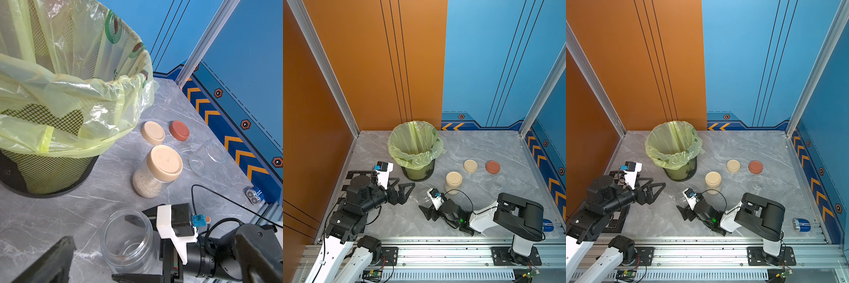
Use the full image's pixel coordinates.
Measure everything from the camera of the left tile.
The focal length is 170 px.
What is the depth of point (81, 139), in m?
0.183
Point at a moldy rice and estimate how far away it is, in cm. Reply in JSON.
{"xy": [147, 185], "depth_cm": 38.1}
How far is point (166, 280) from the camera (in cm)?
24.0
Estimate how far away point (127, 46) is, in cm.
27.5
